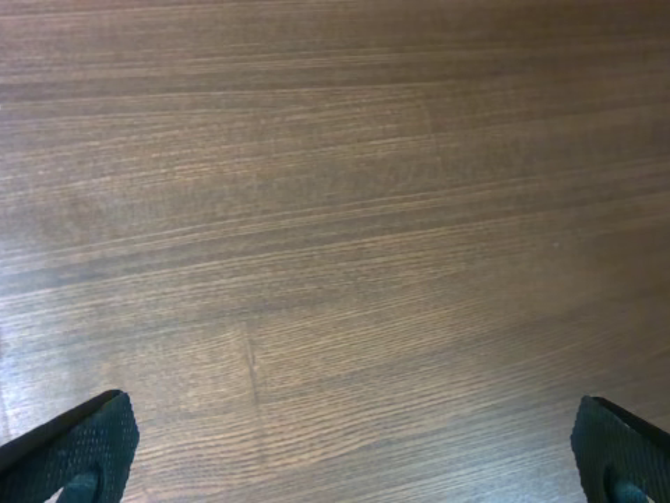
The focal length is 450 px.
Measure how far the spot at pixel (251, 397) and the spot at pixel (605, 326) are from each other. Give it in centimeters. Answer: It comes to 27.2 cm.
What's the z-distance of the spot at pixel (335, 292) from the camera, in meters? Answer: 0.320 m from the camera.
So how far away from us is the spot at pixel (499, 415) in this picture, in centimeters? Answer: About 32.1 cm from the camera.
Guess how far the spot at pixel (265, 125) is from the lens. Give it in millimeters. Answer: Maybe 334 mm.
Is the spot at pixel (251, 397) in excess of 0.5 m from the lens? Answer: no
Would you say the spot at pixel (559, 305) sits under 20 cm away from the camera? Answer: no
